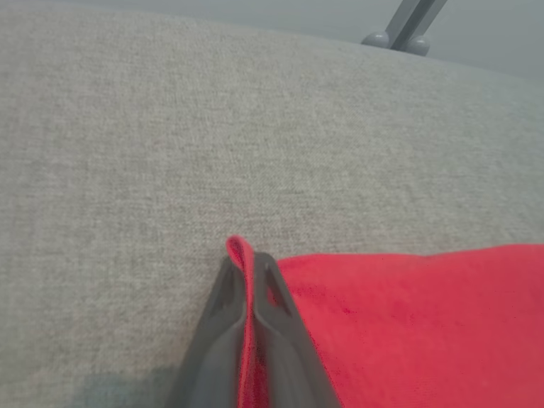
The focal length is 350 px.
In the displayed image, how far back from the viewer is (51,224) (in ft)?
0.293

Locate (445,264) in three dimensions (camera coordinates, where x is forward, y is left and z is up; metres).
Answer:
(0.120, -0.059, -0.021)

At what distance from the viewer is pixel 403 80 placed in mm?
203

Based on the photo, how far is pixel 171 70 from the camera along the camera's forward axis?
5.79 inches

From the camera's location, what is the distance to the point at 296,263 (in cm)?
10.4

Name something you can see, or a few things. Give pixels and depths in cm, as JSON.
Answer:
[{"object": "red garment", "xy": [476, 335], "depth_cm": 10.8}]

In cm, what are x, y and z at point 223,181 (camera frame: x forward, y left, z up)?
(11.6, 1.6, 0.7)

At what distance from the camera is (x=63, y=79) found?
12.5 cm

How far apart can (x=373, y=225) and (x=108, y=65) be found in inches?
4.62

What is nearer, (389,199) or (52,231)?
(52,231)

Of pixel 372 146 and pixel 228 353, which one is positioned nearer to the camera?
pixel 228 353

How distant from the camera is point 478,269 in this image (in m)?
0.123

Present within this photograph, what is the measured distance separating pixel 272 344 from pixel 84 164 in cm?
7.8

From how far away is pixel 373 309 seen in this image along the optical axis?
0.102 meters

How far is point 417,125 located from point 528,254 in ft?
0.247

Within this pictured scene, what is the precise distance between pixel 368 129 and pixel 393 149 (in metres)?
0.014

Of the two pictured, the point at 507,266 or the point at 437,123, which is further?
the point at 437,123

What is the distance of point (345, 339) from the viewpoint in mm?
95
